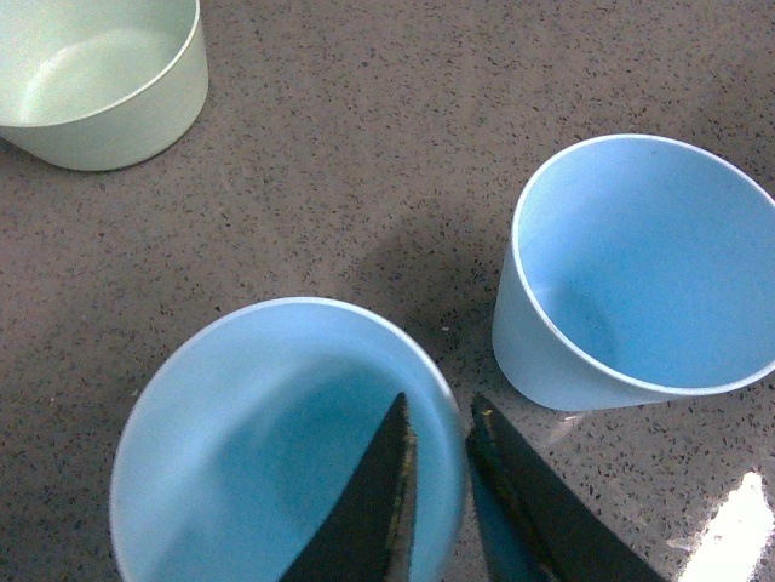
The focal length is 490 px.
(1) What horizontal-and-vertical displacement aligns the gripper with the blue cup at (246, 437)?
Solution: 5.1 centimeters left, 3.9 centimeters down.
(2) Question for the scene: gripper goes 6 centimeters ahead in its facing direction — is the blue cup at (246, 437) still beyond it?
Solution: No.
